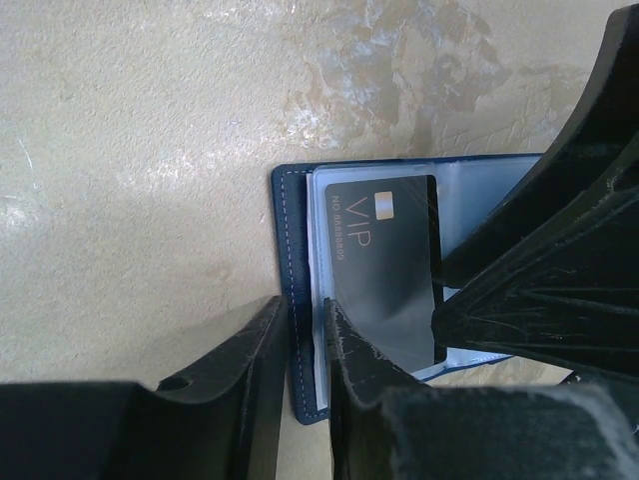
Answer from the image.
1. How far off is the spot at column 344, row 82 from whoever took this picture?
15.9 centimeters
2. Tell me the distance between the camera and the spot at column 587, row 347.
12.0 centimeters
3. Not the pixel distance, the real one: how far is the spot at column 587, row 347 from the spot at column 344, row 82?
12.9 centimeters
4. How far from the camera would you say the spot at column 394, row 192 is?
16.1 centimeters
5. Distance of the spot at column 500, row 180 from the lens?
18.6 centimeters
